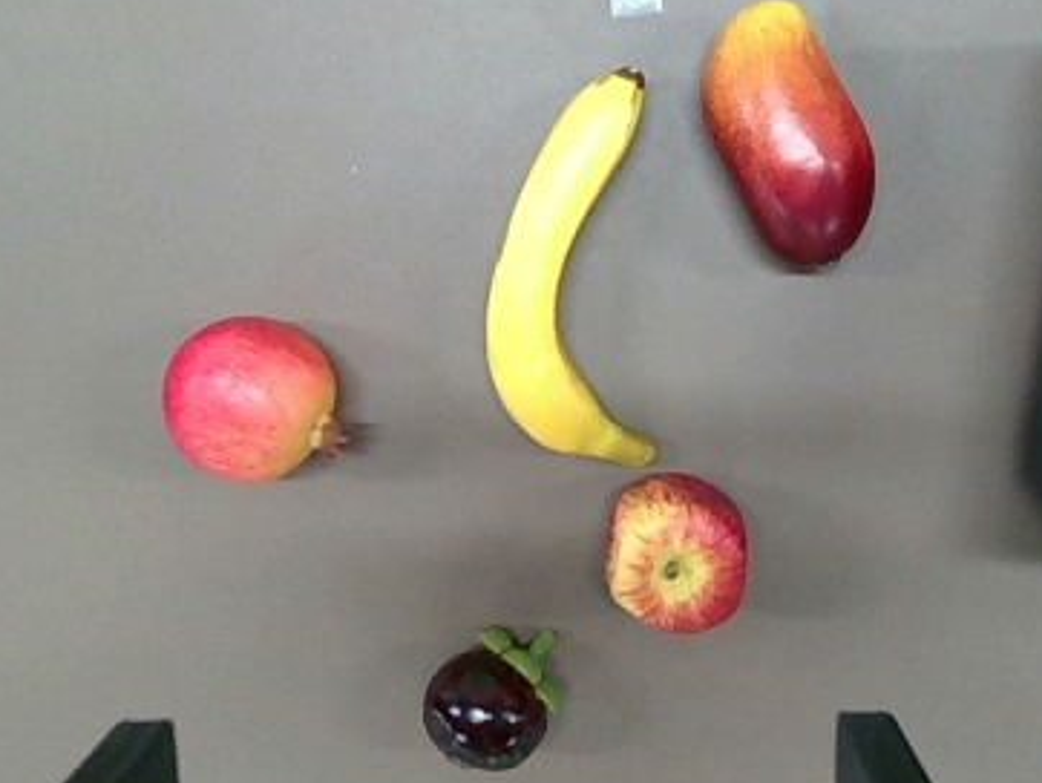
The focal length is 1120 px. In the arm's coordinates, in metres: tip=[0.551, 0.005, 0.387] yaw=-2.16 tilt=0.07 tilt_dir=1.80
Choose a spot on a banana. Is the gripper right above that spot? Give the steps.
Banana: pixel (548, 395)
Going straight down, the gripper lands at: (600, 337)
Error right in the picture ≈ -0.023 m
Error up in the picture ≈ -0.023 m
Picture right, in the arm's axes = (cos(yaw), sin(yaw)) = (cos(-2.16), sin(-2.16)) = (-0.556, -0.831)
Picture up, in the arm's axes = (-sin(yaw), cos(yaw)) = (0.831, -0.556)
Move = error right × picture right + error up × picture up = -0.023 × (-0.556, -0.831) + (-0.023) × (0.831, -0.556) = (-0.006, 0.032) m
New position = tip + move = (0.551, 0.005) + (-0.006, 0.032) = (0.545, 0.037) m
Length of the move = √((-0.006)² + 0.032²) = 0.033 m
Lined up (within 0.02 m)? 0.033 ≥ 0.02, so no
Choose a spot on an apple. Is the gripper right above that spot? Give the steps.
Apple: pixel (674, 525)
Going straight down, the gripper lands at: (600, 337)
Error right in the picture ≈ 0.034 m
Error up in the picture ≈ -0.077 m
Picture right, in the arm's axes = (cos(yaw), sin(yaw)) = (cos(-2.16), sin(-2.16)) = (-0.556, -0.831)
Picture up, in the arm's axes = (-sin(yaw), cos(yaw)) = (0.831, -0.556)
Move = error right × picture right + error up × picture up = 0.034 × (-0.556, -0.831) + (-0.077) × (0.831, -0.556) = (-0.083, 0.015) m
New position = tip + move = (0.551, 0.005) + (-0.083, 0.015) = (0.468, 0.020) m
Length of the move = √((-0.083)² + 0.015²) = 0.084 m
Lined up (within 0.02 m)? 0.084 ≥ 0.02, so no
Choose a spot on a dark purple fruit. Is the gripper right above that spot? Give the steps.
Dark purple fruit: pixel (490, 698)
Going straight down, the gripper lands at: (600, 337)
Error right in the picture ≈ -0.054 m
Error up in the picture ≈ -0.165 m
Picture right, in the arm's axes = (cos(yaw), sin(yaw)) = (cos(-2.16), sin(-2.16)) = (-0.556, -0.831)
Picture up, in the arm's axes = (-sin(yaw), cos(yaw)) = (0.831, -0.556)
Move = error right × picture right + error up × picture up = -0.054 × (-0.556, -0.831) + (-0.165) × (0.831, -0.556) = (-0.107, 0.137) m
New position = tip + move = (0.551, 0.005) + (-0.107, 0.137) = (0.444, 0.142) m
Length of the move = √((-0.107)² + 0.137²) = 0.174 m
Lined up (within 0.02 m)? 0.174 ≥ 0.02, so no
